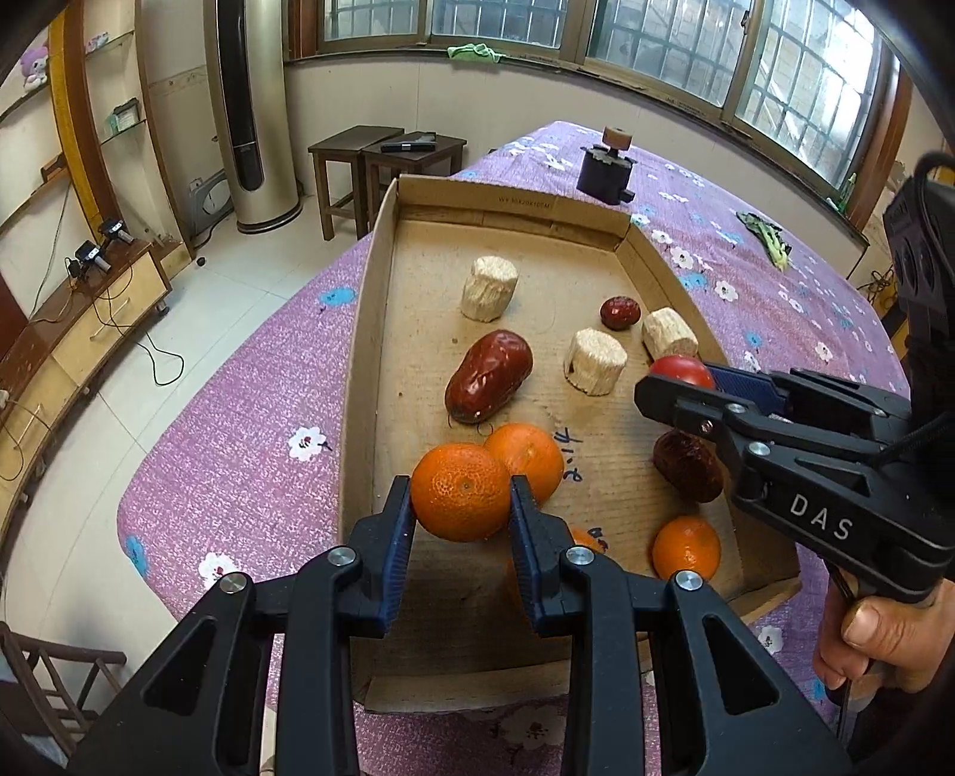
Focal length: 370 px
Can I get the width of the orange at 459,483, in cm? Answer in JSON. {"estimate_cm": 3.0}
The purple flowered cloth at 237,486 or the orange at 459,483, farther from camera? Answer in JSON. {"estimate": "purple flowered cloth"}
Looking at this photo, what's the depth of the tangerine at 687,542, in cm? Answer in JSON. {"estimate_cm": 12.1}
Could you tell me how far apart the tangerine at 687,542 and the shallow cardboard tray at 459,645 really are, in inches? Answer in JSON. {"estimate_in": 3.9}
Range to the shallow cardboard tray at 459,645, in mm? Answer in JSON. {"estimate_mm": 113}
